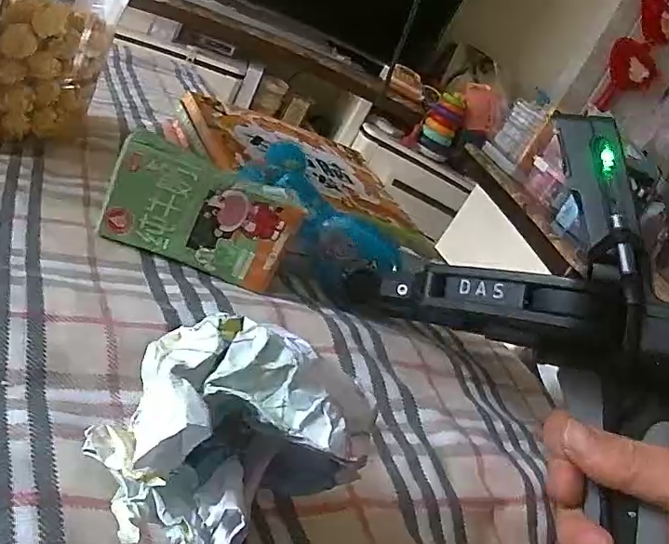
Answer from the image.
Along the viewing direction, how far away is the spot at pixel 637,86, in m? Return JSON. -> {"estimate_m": 1.981}
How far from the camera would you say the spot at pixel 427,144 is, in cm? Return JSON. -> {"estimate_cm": 183.2}
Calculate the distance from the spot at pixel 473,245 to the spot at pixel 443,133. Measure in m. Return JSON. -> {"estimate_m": 0.480}
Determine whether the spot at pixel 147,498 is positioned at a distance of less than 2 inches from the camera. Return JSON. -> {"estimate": false}
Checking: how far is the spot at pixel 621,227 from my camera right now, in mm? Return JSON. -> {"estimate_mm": 207}
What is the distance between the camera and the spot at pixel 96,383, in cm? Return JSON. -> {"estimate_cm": 17.1}
